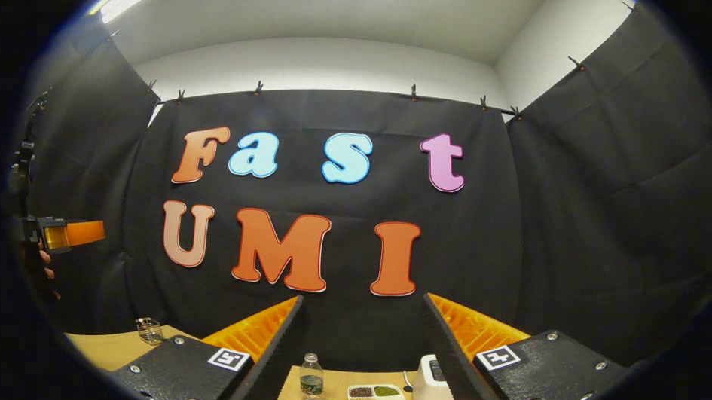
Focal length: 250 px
[request] Checking: how far is the surface at (545, 79) from my camera right now, in metres?
[reply] 1.296 metres.
[request] What's the depth of the surface at (451, 55) in this frame, in metres?
[reply] 2.086 metres.
[request] i need the depth for the surface at (502, 279)
Give it in metres.
[reply] 0.770 metres.
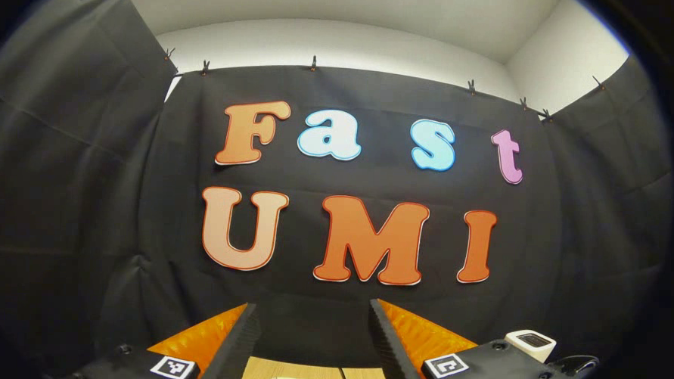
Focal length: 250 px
[request] Checking: how far is the surface at (203, 340) from my camera right now, in metres?
[reply] 0.081 metres.
[request] What's the depth of the surface at (315, 106) in this frame, in metres?
[reply] 0.914 metres.
[request] i need the depth for the surface at (470, 195)
Give it in metres.
[reply] 0.777 metres.
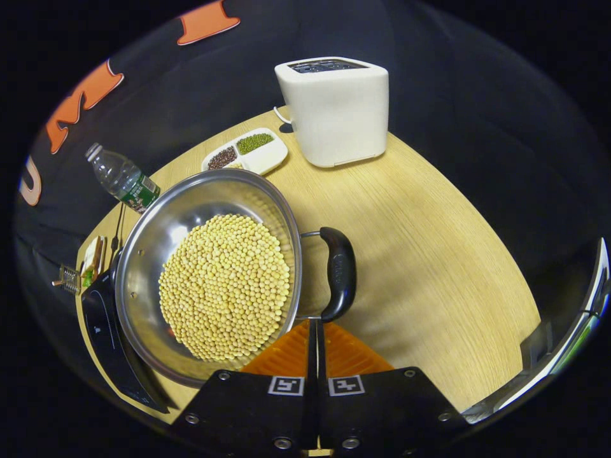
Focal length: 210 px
[request] Checking: how far is the surface at (483, 187) from my camera right now, in metres?
[reply] 0.456 metres.
[request] What's the depth of the surface at (181, 289) in this frame, in metres?
[reply] 0.211 metres.
[request] i need the depth for the surface at (245, 325)
Give it in metres.
[reply] 0.178 metres.
